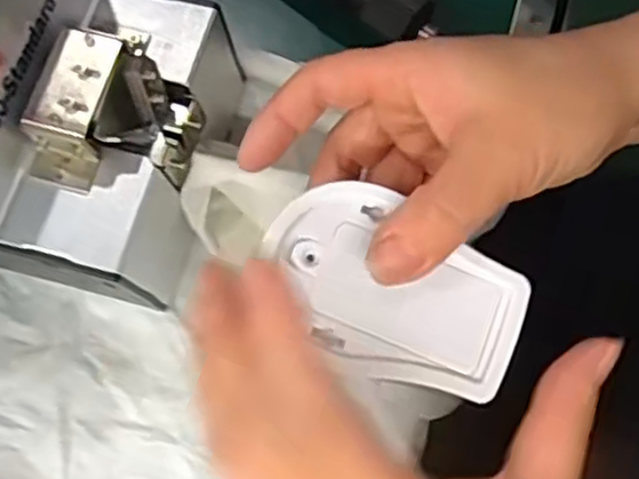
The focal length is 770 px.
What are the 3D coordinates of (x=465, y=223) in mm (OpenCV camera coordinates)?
(47, -5, 246)

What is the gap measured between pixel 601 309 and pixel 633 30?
183 mm

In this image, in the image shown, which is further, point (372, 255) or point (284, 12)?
point (284, 12)

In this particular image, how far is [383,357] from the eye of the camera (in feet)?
0.836

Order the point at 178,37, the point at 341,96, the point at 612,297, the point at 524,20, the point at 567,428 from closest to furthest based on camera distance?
1. the point at 567,428
2. the point at 341,96
3. the point at 178,37
4. the point at 612,297
5. the point at 524,20

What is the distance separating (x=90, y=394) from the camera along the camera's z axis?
1.207 feet

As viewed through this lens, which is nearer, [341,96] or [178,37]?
[341,96]

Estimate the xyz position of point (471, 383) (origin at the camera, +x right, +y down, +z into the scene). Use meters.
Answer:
(0.050, 0.047, 0.255)

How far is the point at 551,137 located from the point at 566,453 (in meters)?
0.100

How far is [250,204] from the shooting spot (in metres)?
0.338

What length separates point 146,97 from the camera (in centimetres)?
31.5

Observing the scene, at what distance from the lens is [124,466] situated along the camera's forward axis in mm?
360

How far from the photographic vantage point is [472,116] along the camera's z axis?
0.256 meters

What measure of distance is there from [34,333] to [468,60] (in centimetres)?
24.4

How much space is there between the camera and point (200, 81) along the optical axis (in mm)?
386

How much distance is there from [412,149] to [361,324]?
0.081m

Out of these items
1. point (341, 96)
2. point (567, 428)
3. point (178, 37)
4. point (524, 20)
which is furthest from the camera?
point (524, 20)

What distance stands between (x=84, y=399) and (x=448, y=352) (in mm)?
191

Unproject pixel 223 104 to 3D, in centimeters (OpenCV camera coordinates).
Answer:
(-5.0, -7.0, 39.4)

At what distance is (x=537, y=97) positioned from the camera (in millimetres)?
254

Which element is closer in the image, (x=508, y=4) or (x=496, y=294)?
(x=496, y=294)

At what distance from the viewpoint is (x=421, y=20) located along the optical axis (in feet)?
1.238
